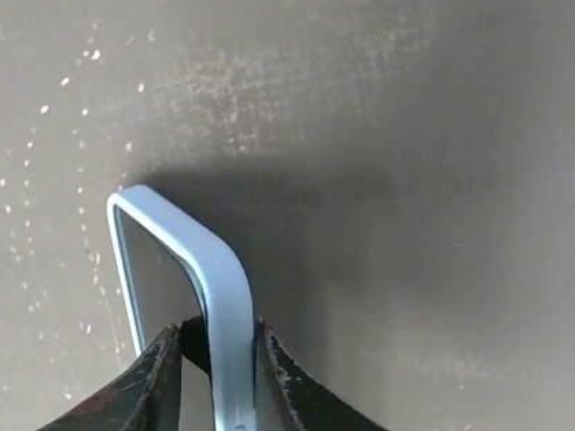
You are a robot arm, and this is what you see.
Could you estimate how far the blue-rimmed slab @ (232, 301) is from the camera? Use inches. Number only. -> 5.2
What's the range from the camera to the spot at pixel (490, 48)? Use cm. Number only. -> 12.2
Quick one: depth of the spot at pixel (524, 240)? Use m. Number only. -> 0.134
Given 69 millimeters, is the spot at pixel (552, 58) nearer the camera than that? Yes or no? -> no
